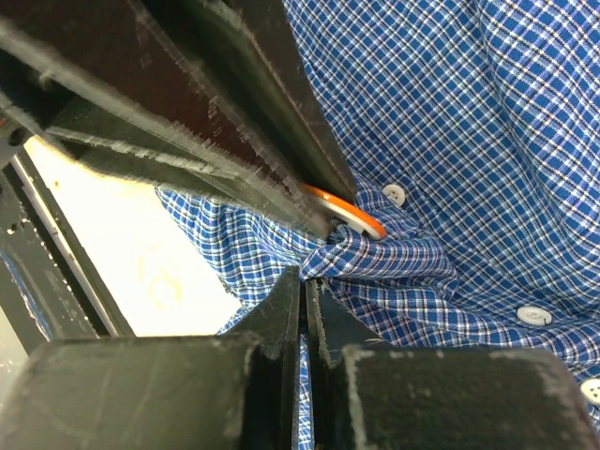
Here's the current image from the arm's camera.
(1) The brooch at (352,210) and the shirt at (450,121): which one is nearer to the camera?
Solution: the brooch
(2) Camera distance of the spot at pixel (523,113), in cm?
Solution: roughly 14.6cm
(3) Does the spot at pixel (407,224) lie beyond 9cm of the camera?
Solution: yes
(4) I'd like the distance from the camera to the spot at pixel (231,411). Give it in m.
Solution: roughly 0.032m
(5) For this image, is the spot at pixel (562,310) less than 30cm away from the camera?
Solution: yes
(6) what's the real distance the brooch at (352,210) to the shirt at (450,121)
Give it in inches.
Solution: roughly 3.7in
